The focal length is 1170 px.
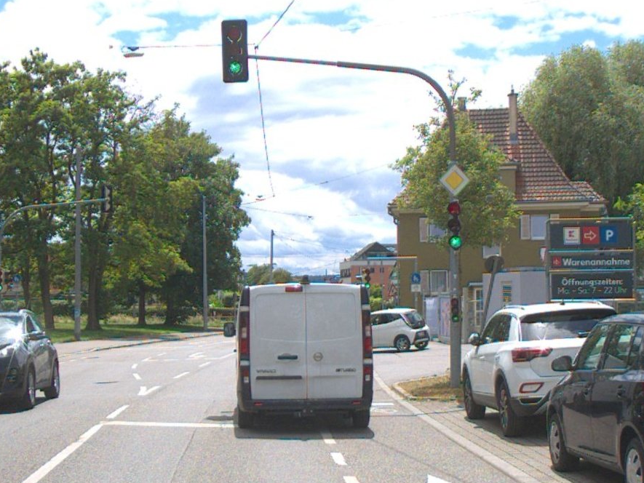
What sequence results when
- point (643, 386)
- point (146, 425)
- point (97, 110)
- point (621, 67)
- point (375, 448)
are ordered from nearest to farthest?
point (643, 386)
point (375, 448)
point (146, 425)
point (97, 110)
point (621, 67)

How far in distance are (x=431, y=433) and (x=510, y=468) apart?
363 cm

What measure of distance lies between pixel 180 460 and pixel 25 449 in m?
2.07

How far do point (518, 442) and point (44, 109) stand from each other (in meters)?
59.2

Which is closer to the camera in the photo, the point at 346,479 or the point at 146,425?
the point at 346,479

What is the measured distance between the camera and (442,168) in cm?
2340

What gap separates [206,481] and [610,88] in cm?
6833

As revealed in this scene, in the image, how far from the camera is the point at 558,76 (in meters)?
75.4

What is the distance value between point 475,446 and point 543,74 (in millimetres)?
66658

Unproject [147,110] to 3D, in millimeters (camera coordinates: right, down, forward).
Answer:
(-11844, -8409, 79688)

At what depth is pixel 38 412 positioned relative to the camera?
60.8 ft

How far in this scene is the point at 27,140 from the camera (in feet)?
230

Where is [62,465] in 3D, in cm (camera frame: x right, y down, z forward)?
(-265, 217, 1177)

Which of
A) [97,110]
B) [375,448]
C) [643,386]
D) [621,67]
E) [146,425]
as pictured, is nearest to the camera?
[643,386]

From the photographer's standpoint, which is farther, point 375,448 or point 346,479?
point 375,448

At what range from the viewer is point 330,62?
21312 millimetres

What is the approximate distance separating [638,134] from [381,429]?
62941mm

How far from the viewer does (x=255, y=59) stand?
2124cm

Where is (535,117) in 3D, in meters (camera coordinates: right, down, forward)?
(13.58, -7.49, 76.23)

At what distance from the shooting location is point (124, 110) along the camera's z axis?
73139 millimetres

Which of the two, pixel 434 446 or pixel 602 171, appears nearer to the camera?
pixel 434 446

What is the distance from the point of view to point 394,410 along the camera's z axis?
1895 centimetres

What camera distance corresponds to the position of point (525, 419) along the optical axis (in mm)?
14402
